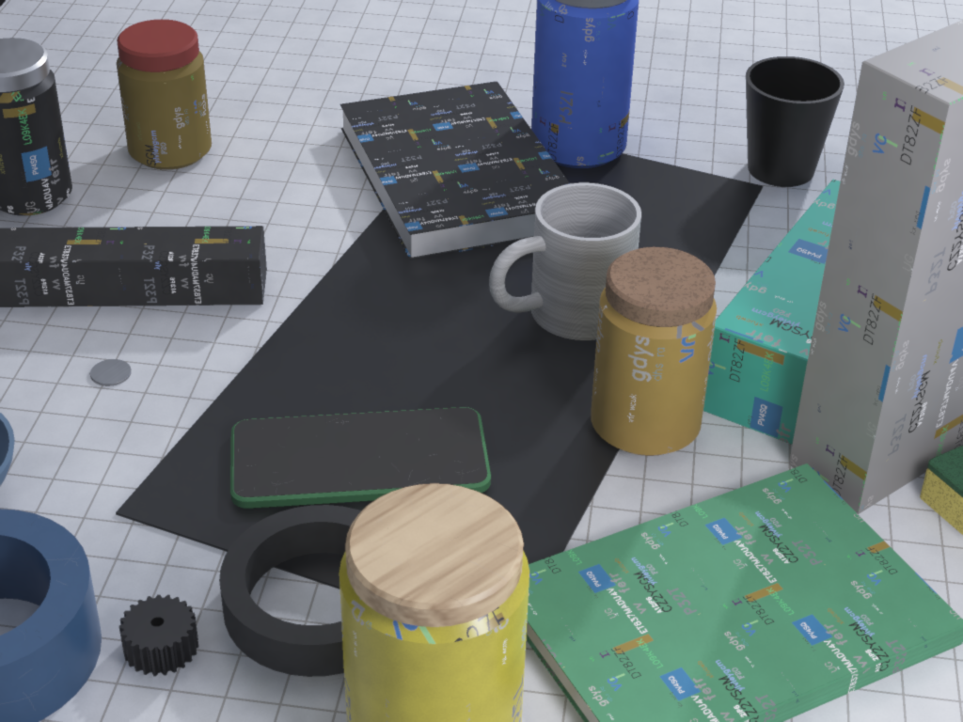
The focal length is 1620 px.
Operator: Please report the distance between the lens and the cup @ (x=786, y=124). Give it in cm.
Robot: 117.3 centimeters
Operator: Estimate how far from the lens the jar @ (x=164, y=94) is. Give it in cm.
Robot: 117.2 centimeters
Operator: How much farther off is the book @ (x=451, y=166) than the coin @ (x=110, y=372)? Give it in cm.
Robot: 16.1 centimeters
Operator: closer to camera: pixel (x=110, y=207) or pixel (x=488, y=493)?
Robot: Pixel (x=488, y=493)
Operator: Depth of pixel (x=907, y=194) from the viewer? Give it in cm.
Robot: 81.1 centimeters
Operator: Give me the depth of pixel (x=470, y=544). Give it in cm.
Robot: 73.2 centimeters
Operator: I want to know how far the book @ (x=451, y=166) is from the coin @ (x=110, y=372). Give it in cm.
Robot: 30.5 centimeters
